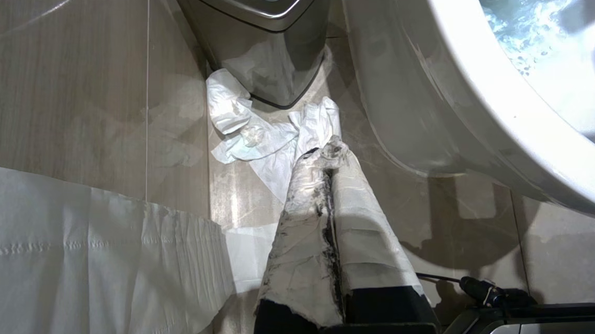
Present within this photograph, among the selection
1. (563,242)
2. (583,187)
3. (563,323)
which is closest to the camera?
(583,187)

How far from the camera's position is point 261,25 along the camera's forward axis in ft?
1.447

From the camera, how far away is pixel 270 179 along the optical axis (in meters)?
0.717

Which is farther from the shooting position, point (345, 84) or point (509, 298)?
point (345, 84)

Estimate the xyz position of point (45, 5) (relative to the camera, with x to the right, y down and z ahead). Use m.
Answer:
(-0.231, -0.149, 0.310)

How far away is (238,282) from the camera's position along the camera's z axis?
67.7 centimetres

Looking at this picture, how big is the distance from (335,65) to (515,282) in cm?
58.4

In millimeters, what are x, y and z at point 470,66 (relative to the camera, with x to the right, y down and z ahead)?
(107, -63, 211)

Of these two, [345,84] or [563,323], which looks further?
[345,84]

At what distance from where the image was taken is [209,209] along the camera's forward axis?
709 mm

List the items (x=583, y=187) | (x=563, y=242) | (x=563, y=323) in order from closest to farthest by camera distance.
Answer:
(x=583, y=187)
(x=563, y=323)
(x=563, y=242)

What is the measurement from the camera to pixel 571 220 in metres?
0.691

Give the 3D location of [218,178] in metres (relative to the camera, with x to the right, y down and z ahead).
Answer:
(-0.167, 0.025, 0.721)

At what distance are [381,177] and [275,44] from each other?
1.227 ft

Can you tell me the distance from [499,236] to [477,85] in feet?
1.946

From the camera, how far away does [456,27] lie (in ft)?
0.704

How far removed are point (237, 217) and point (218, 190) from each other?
0.071 m

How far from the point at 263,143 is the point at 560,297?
67.0cm

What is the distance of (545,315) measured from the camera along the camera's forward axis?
0.419 metres

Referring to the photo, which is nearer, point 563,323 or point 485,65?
point 485,65

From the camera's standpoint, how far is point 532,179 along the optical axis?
21.8 cm

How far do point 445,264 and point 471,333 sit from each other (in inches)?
10.23

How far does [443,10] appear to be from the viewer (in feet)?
0.705
